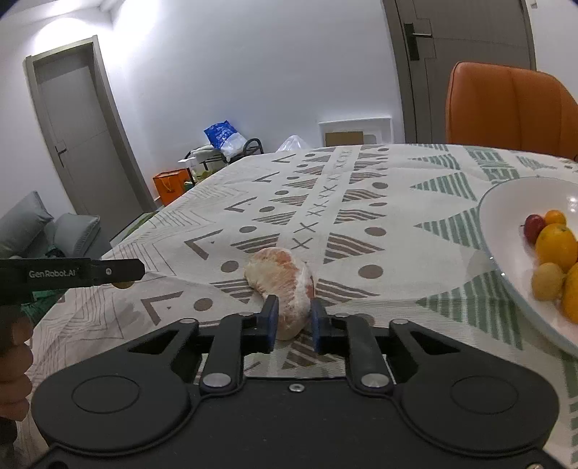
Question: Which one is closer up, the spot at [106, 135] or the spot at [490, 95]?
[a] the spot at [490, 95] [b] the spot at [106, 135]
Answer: [a]

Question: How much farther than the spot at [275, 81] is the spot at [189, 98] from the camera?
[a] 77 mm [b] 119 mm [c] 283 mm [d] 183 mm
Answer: [c]

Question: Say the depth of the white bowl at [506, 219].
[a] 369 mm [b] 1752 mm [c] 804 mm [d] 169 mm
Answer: [d]

